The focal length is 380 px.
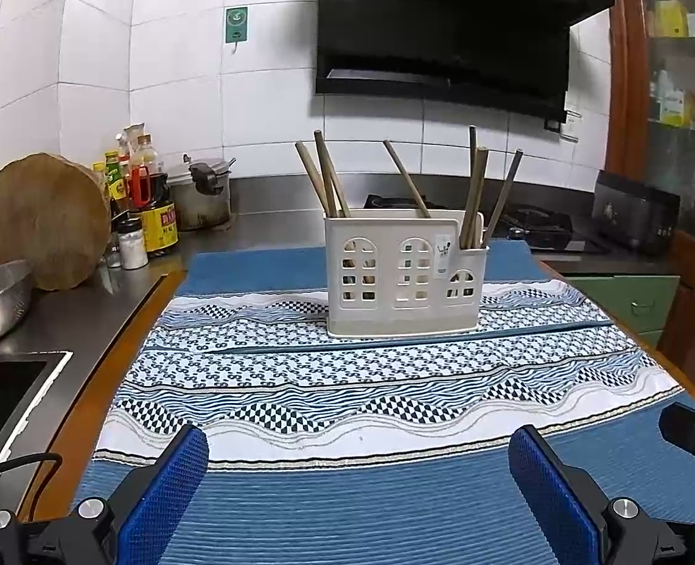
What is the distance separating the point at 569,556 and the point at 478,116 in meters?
1.36

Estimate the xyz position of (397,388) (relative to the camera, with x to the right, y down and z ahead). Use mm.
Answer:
(51, 107, 367)

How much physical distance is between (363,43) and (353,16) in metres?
0.10

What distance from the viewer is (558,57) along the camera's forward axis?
1017 mm

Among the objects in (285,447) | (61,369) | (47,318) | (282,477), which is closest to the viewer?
(282,477)

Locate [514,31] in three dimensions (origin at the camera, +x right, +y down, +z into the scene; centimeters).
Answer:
(54.8, -87.2, 97.3)

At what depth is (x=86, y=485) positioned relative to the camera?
9.00 inches

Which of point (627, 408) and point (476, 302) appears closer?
point (627, 408)

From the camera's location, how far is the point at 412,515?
23.0 cm

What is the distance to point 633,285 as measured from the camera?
2.907 ft

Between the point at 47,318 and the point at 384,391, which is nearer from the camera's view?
the point at 384,391

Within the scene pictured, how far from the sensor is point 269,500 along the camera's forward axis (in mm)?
242

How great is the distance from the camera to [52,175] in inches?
21.93

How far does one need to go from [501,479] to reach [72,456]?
15.44 inches

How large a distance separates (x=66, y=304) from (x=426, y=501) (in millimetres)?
715

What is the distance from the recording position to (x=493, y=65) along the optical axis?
103.2 centimetres

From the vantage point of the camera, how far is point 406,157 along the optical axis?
1213mm

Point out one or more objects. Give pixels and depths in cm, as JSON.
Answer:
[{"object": "white holder", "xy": [406, 275], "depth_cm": 42.1}, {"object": "round wooden board", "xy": [44, 220], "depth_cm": 58.5}]
